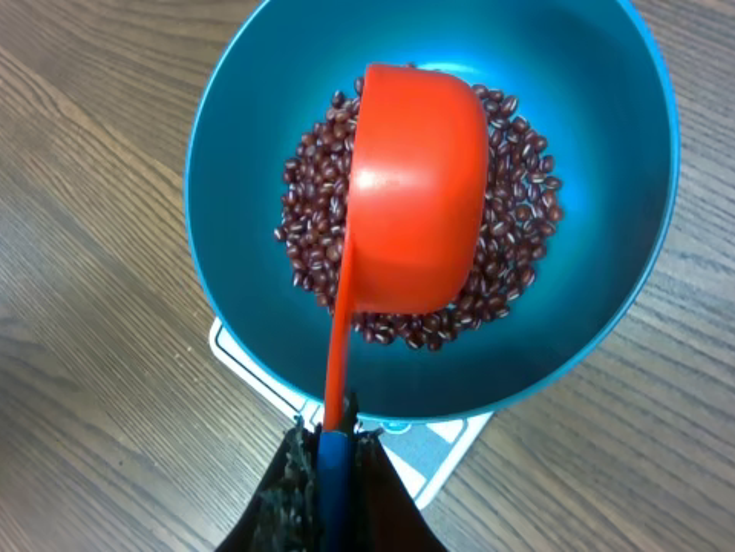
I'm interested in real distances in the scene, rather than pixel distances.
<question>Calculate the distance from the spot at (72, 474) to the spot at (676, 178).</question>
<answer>Roughly 15.4 inches</answer>
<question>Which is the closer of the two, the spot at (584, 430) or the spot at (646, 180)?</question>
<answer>The spot at (646, 180)</answer>
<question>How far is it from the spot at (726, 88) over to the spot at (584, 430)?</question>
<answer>Roughly 6.6 inches</answer>
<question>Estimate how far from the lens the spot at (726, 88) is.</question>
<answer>Roughly 8.9 inches</answer>
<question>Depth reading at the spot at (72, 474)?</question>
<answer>Roughly 13.4 inches</answer>
